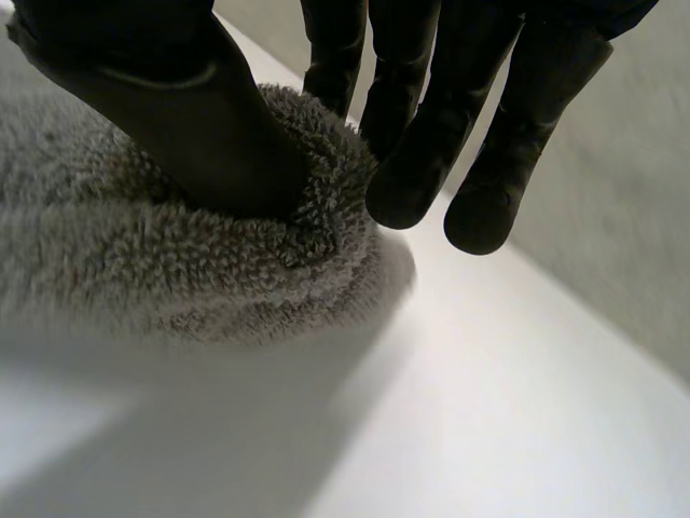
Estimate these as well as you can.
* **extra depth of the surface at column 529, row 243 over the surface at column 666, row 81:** 11.2 centimetres
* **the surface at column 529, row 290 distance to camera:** 53.4 centimetres
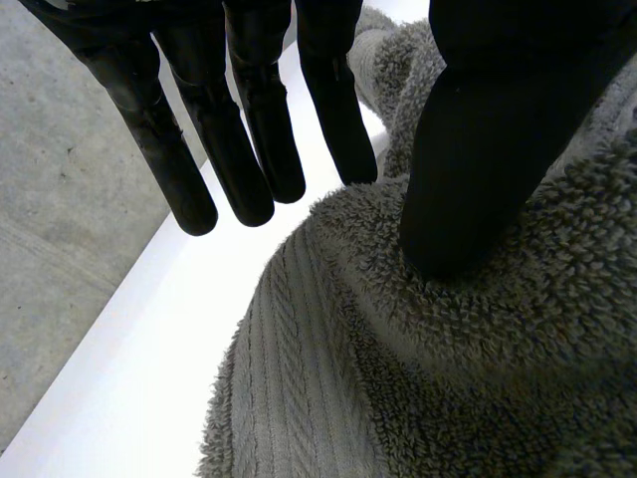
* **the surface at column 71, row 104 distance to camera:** 57.2 centimetres
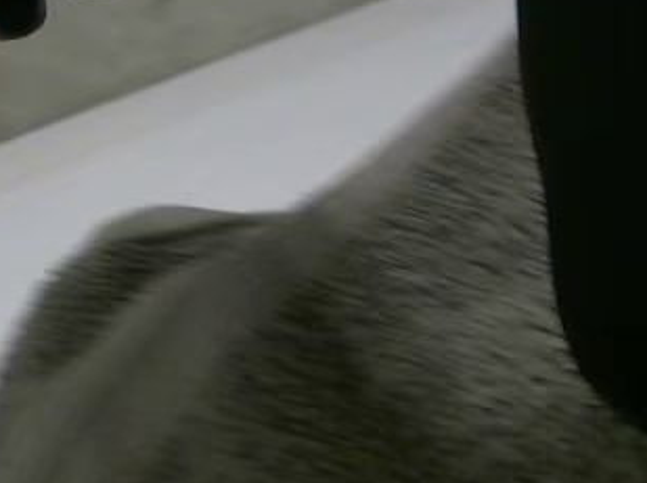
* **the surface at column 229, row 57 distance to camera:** 73.8 centimetres
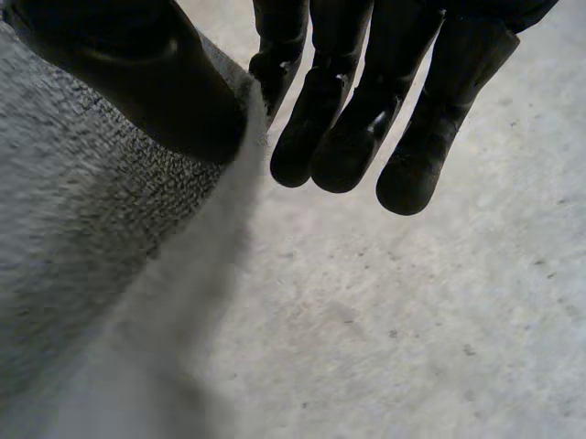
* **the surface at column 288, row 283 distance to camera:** 52.2 centimetres
